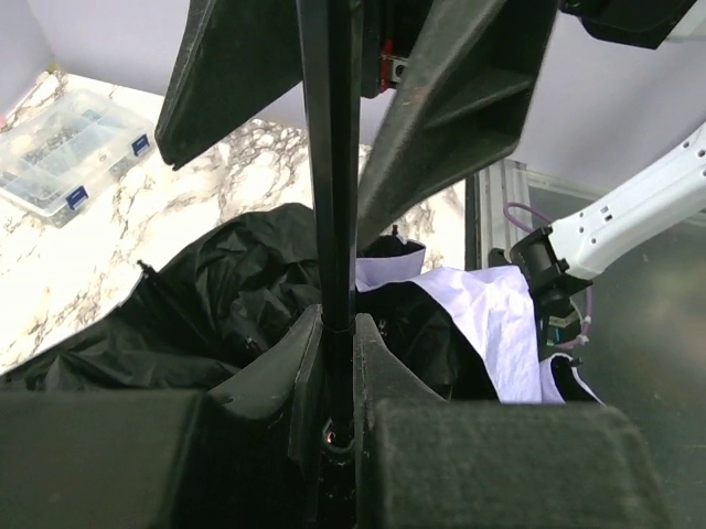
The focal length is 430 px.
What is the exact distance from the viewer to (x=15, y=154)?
0.57m

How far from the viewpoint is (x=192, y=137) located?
0.15 meters

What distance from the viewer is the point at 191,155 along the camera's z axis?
0.15m

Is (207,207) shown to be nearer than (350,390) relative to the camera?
No

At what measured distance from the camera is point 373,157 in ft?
0.36

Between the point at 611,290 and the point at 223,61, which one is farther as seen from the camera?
the point at 611,290

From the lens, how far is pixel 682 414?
22.14 inches

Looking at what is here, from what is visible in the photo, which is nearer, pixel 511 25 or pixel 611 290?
pixel 511 25

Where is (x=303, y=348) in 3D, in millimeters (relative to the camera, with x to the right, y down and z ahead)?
(-13, 19, 105)

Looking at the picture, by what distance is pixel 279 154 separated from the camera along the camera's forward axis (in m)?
0.69

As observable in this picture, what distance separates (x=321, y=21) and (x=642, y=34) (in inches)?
9.22

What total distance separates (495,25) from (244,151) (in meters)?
0.60

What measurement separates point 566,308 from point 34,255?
0.65 m

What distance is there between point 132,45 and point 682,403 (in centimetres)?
96.6

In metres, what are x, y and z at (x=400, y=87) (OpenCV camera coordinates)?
(0.011, -0.046, 0.110)

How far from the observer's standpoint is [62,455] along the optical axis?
31 mm

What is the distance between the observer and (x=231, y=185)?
64.1 centimetres

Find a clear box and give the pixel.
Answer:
(66, 154)
